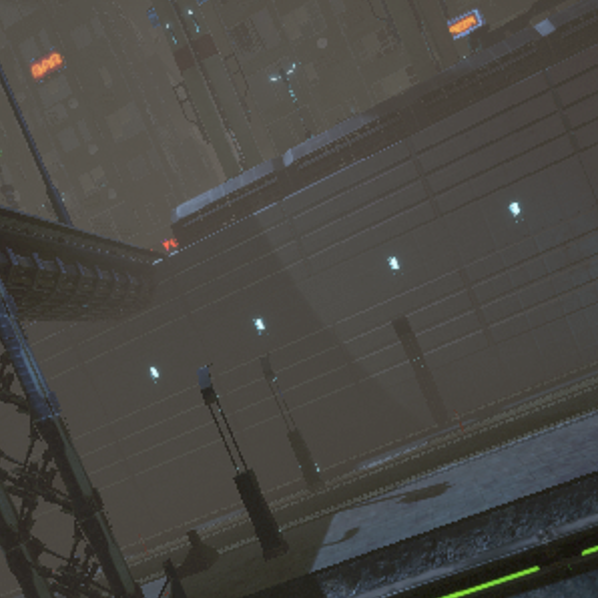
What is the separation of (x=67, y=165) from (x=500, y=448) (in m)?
33.9

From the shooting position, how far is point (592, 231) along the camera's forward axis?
90.5 feet

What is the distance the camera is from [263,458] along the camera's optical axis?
2951 cm

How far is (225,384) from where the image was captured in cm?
2979

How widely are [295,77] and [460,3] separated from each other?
1063 centimetres

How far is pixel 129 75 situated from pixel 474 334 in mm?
28605

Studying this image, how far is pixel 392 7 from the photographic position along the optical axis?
33.8 metres

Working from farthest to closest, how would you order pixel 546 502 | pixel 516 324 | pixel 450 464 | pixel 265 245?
pixel 265 245 > pixel 516 324 > pixel 450 464 > pixel 546 502

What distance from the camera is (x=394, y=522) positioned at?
50.8 feet

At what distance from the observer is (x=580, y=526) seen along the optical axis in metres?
11.6

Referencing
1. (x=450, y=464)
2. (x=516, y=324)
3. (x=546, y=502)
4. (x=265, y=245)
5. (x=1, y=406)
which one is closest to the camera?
(x=546, y=502)

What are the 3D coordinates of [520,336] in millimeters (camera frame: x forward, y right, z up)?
(27823, 9572, -1820)

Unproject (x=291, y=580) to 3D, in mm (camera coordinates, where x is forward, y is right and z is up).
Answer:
(14260, -161, -6703)

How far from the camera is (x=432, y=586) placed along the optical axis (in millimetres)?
11798

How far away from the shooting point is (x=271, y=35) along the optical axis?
133 ft

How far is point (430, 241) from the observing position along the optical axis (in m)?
28.7

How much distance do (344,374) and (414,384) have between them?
3.17 metres

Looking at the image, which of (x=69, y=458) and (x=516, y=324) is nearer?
(x=69, y=458)

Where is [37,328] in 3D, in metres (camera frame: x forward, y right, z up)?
(31.59, -12.82, -1.67)

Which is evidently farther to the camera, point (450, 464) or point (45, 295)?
point (45, 295)

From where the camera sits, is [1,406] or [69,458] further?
[1,406]

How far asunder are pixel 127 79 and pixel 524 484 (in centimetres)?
3785

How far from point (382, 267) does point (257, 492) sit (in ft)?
47.9
